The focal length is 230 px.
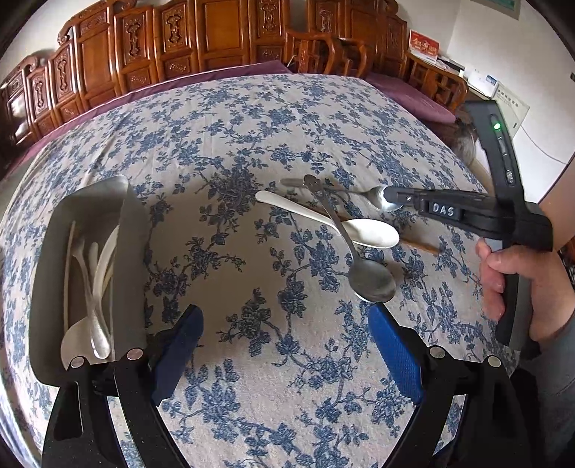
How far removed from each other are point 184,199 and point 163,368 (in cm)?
21.6

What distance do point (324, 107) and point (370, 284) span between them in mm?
373

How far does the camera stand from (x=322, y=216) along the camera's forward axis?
23.6cm

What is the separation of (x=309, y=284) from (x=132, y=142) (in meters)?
0.385

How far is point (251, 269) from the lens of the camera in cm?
20.3

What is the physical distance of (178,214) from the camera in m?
0.233

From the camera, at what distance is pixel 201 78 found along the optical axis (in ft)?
2.662

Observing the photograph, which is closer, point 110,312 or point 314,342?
point 110,312

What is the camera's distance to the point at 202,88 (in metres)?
0.460

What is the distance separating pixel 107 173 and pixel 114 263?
0.780ft

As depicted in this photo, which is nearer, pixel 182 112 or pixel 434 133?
pixel 182 112

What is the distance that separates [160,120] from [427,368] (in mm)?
507

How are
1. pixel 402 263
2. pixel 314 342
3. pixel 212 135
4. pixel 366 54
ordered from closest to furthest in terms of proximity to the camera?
pixel 314 342 < pixel 402 263 < pixel 212 135 < pixel 366 54

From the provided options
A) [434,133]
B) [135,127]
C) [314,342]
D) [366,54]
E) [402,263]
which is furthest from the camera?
[434,133]

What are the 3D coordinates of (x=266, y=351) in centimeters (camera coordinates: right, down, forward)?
(-1.7, 9.2, 16.3)

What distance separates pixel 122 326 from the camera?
12.3cm

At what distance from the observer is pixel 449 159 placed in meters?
0.365

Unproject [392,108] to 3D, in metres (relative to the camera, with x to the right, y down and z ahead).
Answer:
(0.261, -0.317, 0.468)

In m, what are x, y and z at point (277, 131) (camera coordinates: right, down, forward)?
(-0.015, -0.162, 0.338)

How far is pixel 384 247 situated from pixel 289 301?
0.106 metres

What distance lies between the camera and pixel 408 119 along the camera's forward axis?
44.4 centimetres

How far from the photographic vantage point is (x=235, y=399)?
0.454 ft

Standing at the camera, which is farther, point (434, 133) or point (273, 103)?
point (434, 133)
